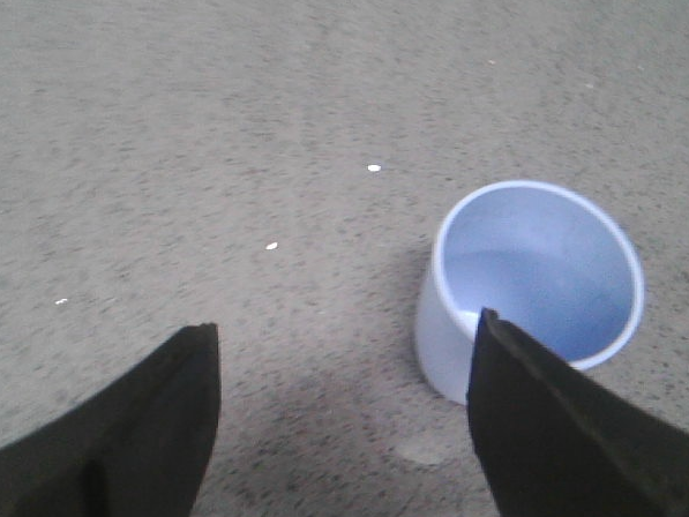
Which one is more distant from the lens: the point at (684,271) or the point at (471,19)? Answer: the point at (471,19)
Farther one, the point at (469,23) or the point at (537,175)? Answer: the point at (469,23)
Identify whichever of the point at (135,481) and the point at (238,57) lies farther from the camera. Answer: the point at (238,57)
